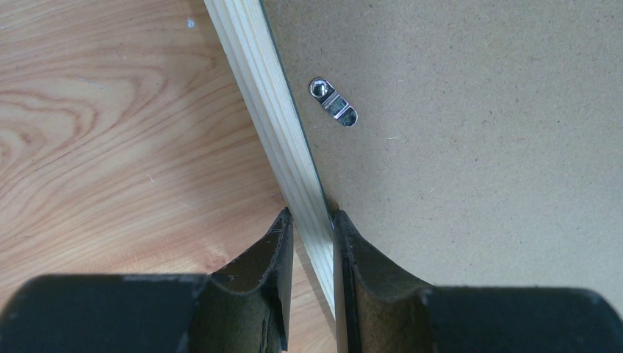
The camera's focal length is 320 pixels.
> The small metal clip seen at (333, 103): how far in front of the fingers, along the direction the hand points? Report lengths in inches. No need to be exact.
1 in
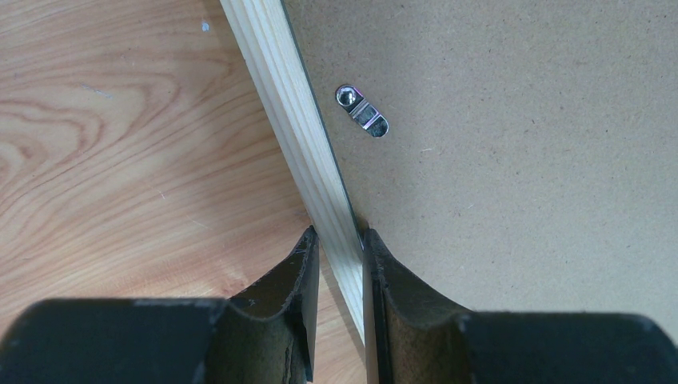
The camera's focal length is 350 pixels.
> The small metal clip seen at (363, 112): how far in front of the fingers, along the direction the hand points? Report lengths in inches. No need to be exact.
1 in
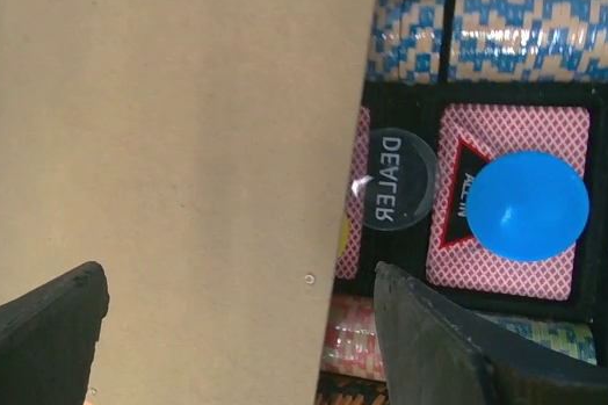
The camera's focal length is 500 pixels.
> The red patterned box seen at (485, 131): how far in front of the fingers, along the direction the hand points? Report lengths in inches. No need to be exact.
4 in
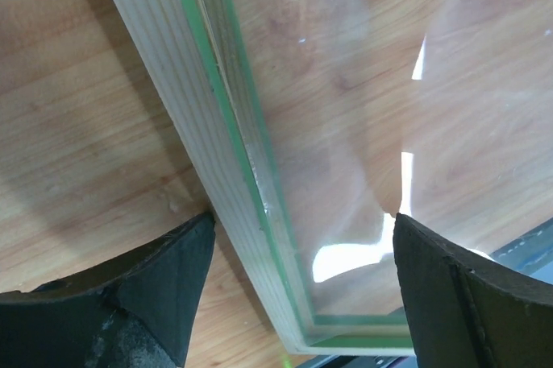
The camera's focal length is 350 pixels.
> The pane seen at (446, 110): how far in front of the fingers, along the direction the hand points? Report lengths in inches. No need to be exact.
2 in
